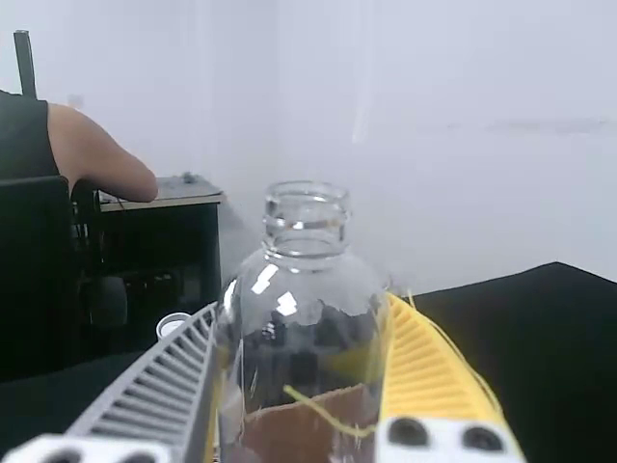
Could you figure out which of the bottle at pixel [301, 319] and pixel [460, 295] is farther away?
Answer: pixel [460, 295]
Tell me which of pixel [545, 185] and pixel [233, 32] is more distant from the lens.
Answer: pixel [233, 32]
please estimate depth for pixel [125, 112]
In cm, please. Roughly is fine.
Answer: approx. 192 centimeters
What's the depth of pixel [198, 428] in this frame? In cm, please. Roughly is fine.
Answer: approx. 9 centimeters
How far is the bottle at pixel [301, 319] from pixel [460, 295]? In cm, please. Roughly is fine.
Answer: approx. 59 centimeters
